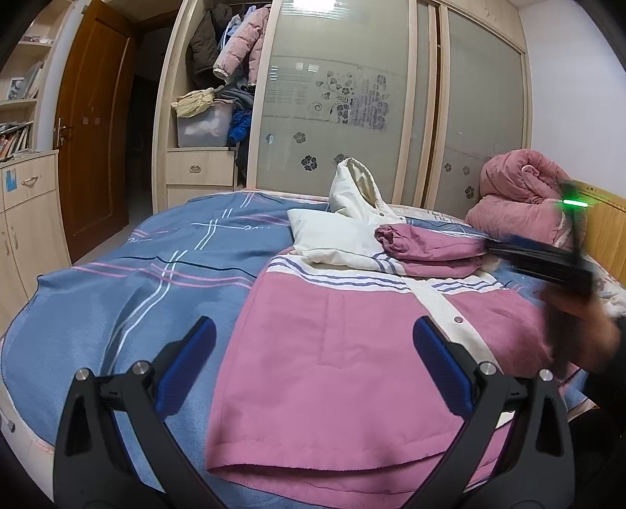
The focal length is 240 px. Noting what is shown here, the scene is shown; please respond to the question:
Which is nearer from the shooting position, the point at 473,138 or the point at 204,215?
the point at 204,215

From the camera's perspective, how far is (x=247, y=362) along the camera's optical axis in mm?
183

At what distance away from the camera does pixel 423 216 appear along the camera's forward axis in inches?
41.93

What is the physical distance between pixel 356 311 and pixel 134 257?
1.249 feet

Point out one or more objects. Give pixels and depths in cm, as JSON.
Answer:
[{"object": "wardrobe", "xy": [352, 98], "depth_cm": 103.6}, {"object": "bed", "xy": [117, 282], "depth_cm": 27.1}]

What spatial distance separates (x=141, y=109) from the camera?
182.1 cm

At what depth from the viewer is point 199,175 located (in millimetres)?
1199

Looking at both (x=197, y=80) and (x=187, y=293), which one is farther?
(x=197, y=80)

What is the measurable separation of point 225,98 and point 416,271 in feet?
4.14

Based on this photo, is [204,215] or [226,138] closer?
[204,215]

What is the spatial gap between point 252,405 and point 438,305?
31.5cm

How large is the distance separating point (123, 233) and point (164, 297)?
2059 millimetres

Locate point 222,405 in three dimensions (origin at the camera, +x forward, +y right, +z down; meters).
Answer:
(0.138, -0.066, 0.113)

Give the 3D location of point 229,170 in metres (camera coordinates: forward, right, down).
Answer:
(1.200, -0.453, -0.425)

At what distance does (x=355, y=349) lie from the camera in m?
0.23

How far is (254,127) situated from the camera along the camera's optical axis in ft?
3.49

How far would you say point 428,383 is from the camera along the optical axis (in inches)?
7.56

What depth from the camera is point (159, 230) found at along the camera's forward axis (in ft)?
1.75
